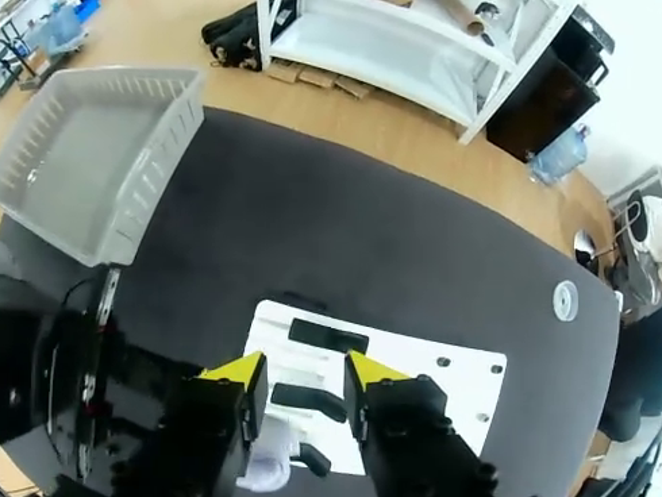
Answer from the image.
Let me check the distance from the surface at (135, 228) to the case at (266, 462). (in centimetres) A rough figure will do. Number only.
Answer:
26
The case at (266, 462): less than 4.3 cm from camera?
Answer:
no
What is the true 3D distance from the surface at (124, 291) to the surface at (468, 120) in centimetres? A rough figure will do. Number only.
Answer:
149
